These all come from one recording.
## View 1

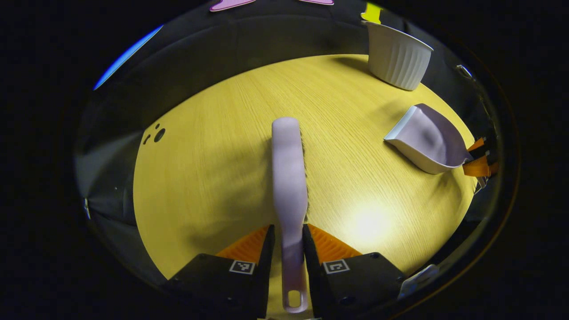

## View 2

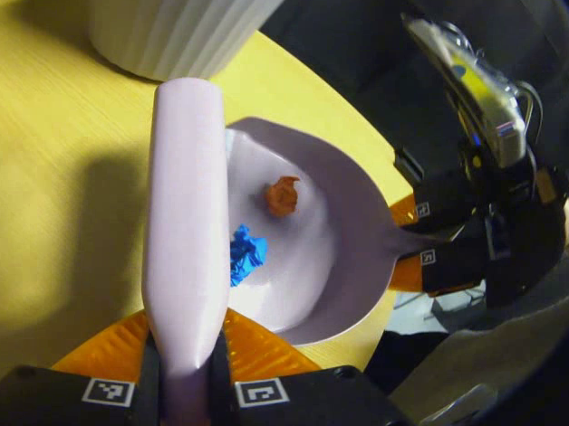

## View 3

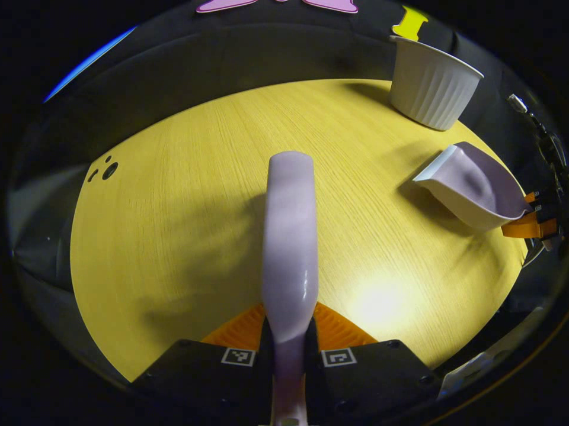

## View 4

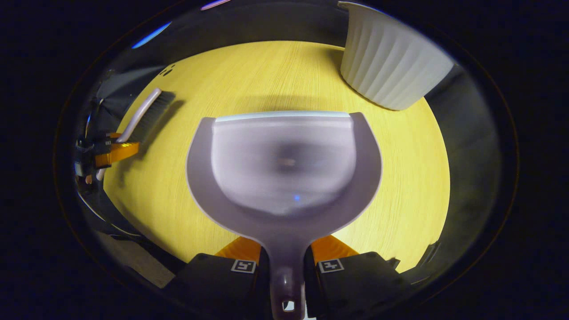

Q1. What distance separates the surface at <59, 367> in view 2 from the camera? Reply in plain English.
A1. The surface at <59, 367> in view 2 is at a depth of 6.5 centimeters.

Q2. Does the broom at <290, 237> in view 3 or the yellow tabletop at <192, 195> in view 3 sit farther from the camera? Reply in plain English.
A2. Of the broom at <290, 237> in view 3 and the yellow tabletop at <192, 195> in view 3, the one with the larger depth is the yellow tabletop.

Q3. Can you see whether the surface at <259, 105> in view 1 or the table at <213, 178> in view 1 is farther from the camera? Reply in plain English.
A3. Between the surface at <259, 105> in view 1 and the table at <213, 178> in view 1, the greater distance from the camera belongs to the surface at <259, 105> in view 1.

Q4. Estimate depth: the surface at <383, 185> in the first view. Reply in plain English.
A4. The range from the camera to the surface at <383, 185> in the first view is 16.9 centimeters.

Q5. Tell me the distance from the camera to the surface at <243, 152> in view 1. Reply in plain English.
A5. The distance between the camera and the surface at <243, 152> in view 1 comes out to 22.6 centimeters.

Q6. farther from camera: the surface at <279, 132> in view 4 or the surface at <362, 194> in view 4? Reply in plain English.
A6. Between the surface at <279, 132> in view 4 and the surface at <362, 194> in view 4, the one lying at greater depth is the surface at <279, 132> in view 4.

